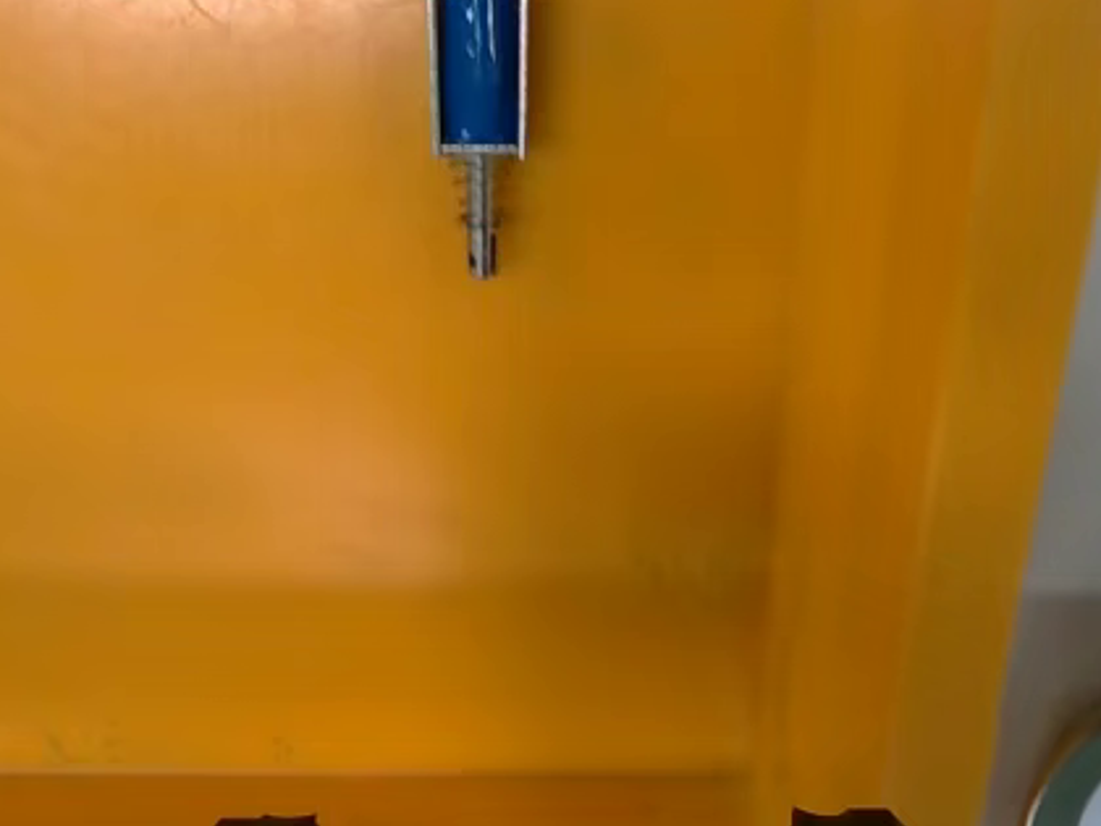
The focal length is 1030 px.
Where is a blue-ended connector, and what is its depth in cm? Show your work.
Location: (475, 27)
Edge pixels: (433, 118), (525, 118)
Span in the image = 525 − 433 = 92 px
Actual span ≈ 1.5 cm
Distance from the camera = focal length × actual span ÷ span in the image = 1030 × 1.5 ÷ 92 = 16.8 cm
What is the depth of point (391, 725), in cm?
23.4
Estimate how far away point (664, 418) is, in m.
0.20
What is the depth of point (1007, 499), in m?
0.14
